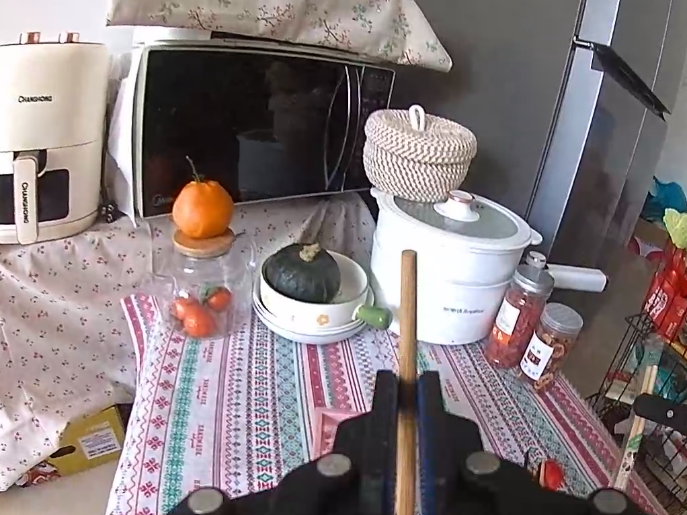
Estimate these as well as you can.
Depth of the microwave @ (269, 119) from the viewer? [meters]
About 0.584 m from the camera.

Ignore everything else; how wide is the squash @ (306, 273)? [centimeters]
10.3 cm

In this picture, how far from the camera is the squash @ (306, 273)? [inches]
Estimated at 20.5 in.

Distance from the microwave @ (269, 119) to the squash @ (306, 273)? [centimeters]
About 26.4 cm apart.

